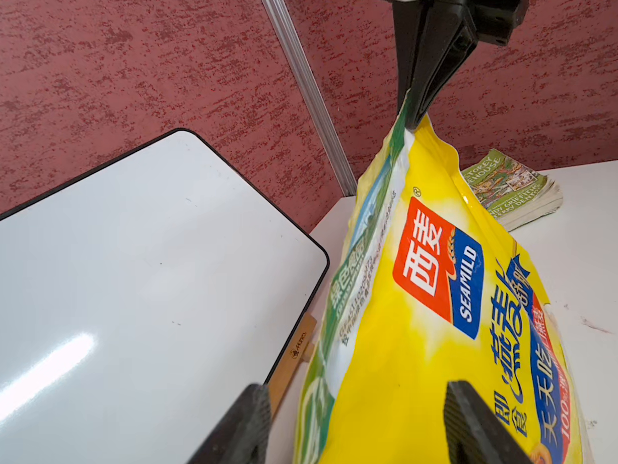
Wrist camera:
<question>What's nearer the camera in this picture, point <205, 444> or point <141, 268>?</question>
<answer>Point <205, 444>.</answer>
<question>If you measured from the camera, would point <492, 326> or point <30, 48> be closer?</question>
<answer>Point <492, 326>.</answer>
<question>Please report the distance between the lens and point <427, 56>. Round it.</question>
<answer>About 8 inches.</answer>
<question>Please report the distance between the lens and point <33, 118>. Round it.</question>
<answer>About 19 inches.</answer>
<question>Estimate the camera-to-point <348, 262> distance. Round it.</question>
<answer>About 7 inches.</answer>
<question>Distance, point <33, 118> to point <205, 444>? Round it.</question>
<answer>About 21 inches.</answer>
